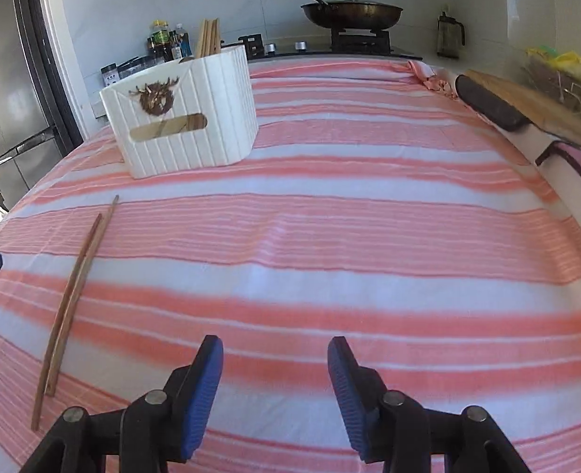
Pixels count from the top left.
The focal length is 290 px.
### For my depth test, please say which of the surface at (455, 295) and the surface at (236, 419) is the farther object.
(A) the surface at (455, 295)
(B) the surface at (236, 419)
A

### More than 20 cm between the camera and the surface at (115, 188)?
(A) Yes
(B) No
A

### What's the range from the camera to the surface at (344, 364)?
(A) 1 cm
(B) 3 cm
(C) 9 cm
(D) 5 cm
C

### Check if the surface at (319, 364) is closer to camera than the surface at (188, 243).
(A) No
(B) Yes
B

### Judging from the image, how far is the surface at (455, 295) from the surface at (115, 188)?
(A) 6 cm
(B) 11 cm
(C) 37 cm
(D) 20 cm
C

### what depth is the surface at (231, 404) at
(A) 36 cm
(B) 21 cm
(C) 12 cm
C

